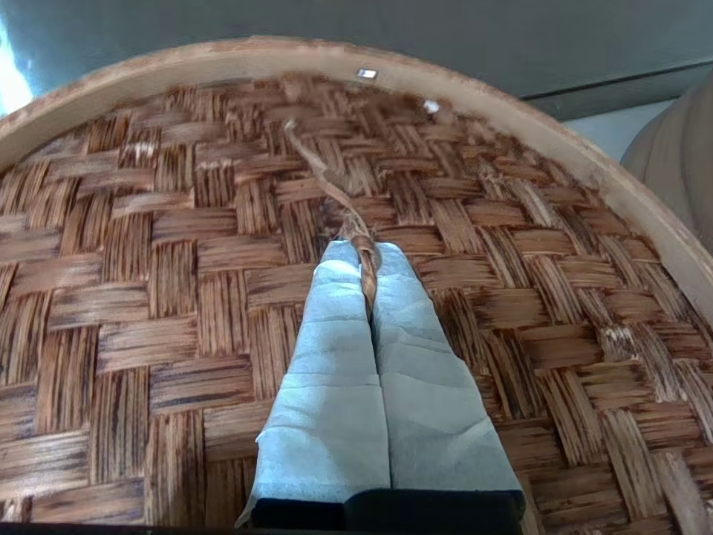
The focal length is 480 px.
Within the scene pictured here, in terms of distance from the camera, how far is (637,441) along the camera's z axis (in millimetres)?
132

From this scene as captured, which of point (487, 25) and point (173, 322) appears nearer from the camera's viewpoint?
point (173, 322)

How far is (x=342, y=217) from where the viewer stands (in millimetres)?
153

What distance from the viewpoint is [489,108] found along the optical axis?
198 millimetres

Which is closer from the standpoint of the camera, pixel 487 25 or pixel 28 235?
pixel 28 235

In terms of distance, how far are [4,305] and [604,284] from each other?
17.6cm

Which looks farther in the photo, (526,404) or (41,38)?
(41,38)

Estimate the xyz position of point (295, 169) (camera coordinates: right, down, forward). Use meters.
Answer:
(-0.021, -0.034, 0.166)

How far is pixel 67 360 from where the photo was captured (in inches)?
4.75

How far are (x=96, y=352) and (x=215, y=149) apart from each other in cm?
8.0

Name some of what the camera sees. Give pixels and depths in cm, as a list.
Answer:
- weave [105, 313]: 12.8 cm

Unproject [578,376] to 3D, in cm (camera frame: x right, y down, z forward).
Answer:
(6.1, 3.0, 13.8)

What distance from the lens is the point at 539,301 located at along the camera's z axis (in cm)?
14.9

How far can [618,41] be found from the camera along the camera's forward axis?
382 mm

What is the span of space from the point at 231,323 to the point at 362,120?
100 millimetres

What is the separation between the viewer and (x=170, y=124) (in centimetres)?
17.3

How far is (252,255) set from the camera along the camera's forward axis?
5.66 inches

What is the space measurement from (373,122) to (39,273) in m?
0.126
